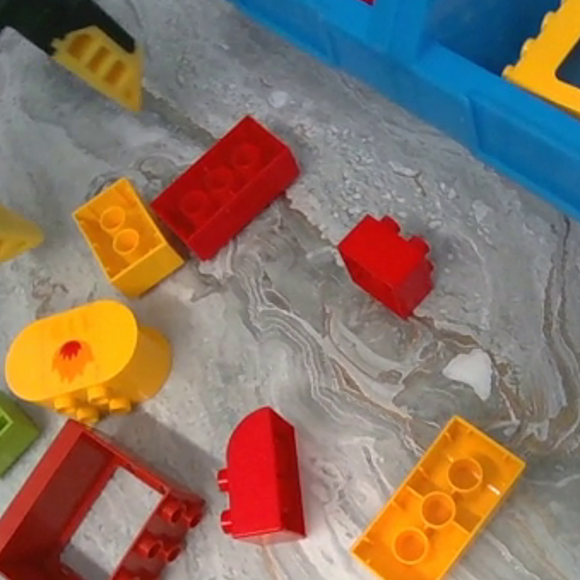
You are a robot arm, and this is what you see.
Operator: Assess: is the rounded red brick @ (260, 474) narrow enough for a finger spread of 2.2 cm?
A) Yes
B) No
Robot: B
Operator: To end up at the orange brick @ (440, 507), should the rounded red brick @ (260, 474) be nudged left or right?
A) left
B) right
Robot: B
